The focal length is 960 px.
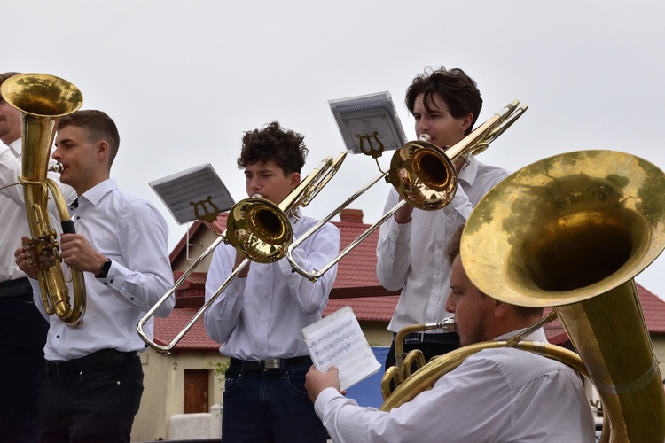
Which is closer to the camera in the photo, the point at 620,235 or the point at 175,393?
the point at 620,235

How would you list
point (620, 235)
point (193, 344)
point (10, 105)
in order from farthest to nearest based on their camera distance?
point (193, 344) > point (10, 105) > point (620, 235)

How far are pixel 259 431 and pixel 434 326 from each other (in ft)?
4.03

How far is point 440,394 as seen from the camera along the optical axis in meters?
2.81

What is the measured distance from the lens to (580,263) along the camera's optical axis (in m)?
2.82

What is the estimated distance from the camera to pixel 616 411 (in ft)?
9.21

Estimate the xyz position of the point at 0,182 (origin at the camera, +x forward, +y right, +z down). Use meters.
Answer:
(4.97, -1.71, -0.20)

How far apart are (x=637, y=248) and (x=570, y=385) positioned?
51cm

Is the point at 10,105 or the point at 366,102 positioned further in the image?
the point at 10,105

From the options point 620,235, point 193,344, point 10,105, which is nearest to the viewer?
point 620,235

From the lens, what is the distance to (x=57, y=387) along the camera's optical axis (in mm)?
4223

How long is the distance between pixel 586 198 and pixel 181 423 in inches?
503

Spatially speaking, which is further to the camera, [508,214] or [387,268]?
[387,268]

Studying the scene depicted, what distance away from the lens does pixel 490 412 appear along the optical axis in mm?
2783

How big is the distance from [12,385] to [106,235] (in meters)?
0.93

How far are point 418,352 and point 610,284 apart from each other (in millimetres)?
1066

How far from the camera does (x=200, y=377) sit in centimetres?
2544

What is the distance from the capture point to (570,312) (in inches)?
106

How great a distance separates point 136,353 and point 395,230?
1349 millimetres

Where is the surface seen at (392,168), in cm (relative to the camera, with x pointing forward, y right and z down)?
(383, 24, -21)

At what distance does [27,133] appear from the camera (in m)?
4.58

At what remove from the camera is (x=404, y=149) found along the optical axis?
3824 mm

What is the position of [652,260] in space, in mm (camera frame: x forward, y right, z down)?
(2428, 807, 97)
